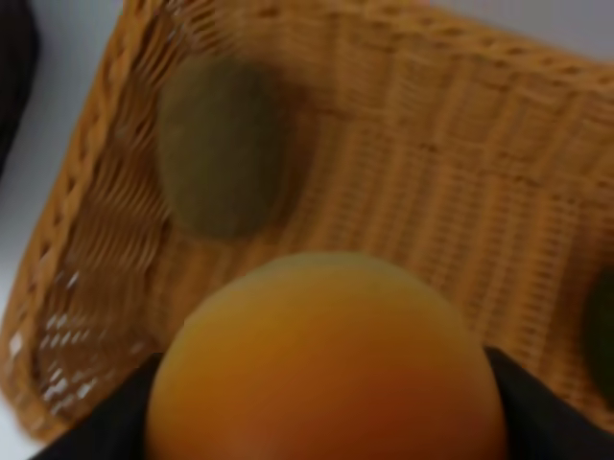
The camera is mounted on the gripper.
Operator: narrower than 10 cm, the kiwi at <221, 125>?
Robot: Yes
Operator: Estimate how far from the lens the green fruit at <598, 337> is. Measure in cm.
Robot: Roughly 24.8 cm
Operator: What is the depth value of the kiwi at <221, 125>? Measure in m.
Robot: Roughly 0.229 m
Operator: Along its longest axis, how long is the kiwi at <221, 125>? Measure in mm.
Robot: Roughly 73 mm
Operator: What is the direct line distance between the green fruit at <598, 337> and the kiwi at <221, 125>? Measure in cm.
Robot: Roughly 18.1 cm
